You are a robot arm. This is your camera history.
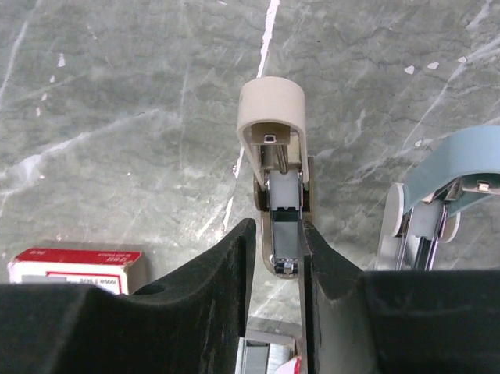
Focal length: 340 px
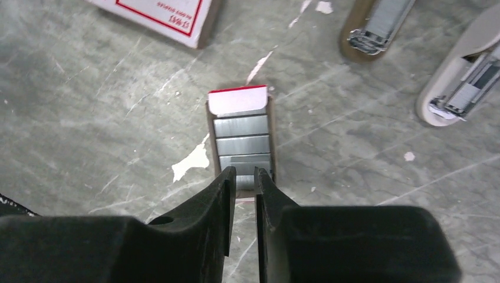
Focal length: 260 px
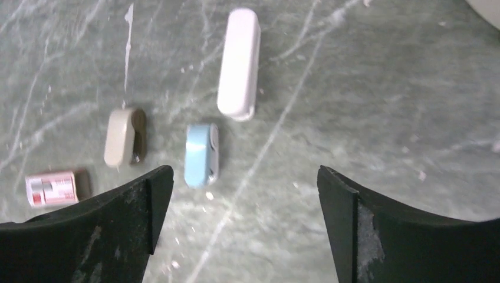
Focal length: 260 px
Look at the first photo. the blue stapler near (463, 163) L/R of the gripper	Right
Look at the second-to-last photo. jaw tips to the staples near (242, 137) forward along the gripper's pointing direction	2.7 centimeters
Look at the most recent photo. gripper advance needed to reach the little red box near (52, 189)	6.7 centimeters
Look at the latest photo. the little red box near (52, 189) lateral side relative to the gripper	Left
